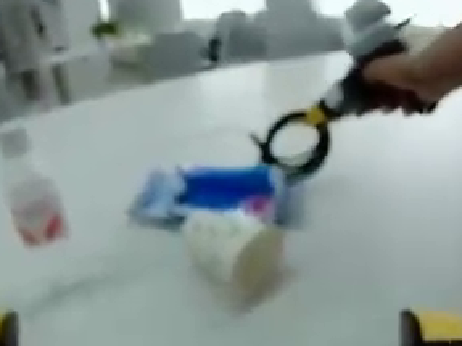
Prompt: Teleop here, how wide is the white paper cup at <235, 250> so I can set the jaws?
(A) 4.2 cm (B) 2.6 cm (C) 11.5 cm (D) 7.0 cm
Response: (D)

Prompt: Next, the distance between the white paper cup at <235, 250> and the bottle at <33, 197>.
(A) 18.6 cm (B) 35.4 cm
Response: (A)

